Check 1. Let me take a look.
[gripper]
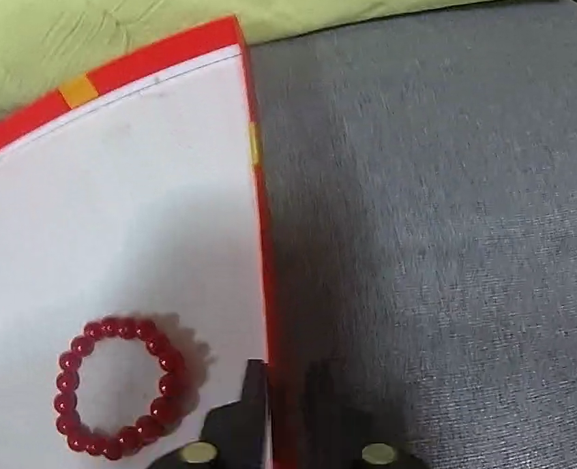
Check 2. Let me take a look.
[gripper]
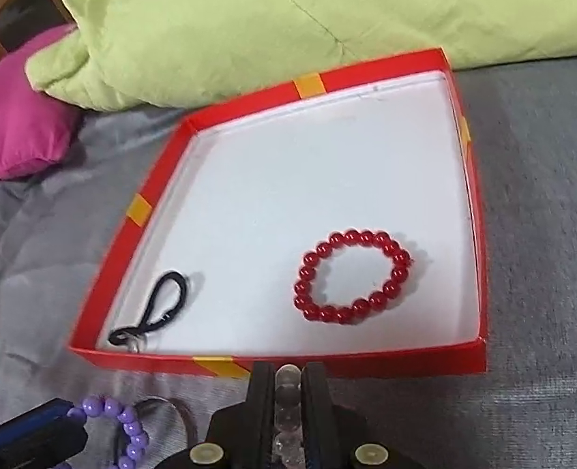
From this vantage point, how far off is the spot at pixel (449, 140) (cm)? 27.2 cm
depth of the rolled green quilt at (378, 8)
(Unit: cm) 32.8 cm
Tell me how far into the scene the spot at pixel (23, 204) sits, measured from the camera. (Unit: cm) 63.8 cm
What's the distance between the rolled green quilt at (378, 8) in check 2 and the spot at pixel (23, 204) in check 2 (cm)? 64.6 cm
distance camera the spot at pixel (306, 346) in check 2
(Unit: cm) 21.3 cm
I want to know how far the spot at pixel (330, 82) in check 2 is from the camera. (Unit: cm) 36.1 cm
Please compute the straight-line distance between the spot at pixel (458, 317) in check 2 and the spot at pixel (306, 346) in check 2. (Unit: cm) 7.9 cm
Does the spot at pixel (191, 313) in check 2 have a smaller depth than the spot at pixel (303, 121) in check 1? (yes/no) no
